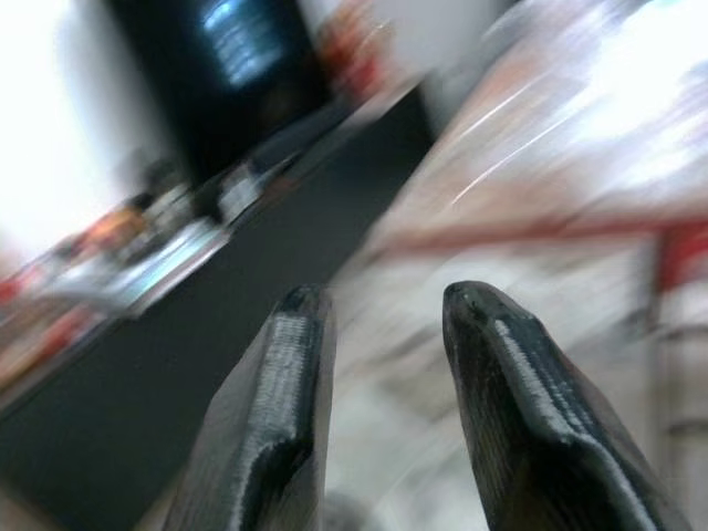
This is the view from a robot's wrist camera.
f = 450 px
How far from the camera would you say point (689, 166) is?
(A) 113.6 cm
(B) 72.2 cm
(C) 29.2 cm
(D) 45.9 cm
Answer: C
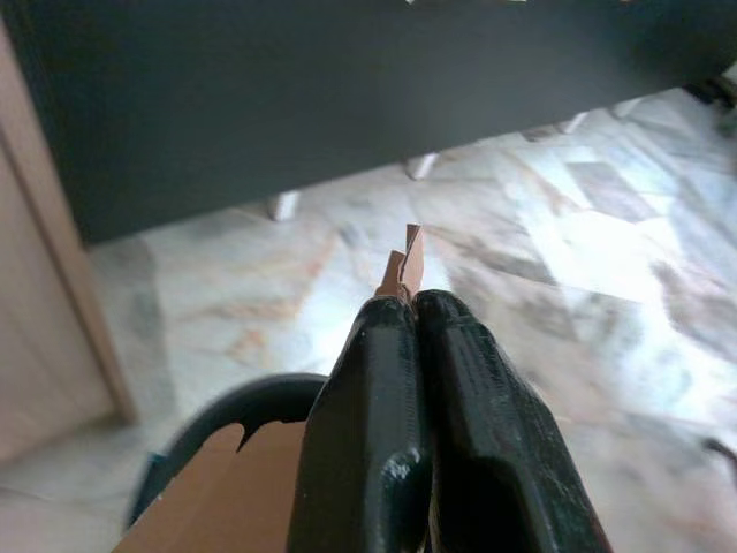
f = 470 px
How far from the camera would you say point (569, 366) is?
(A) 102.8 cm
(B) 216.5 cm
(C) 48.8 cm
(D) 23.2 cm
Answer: A
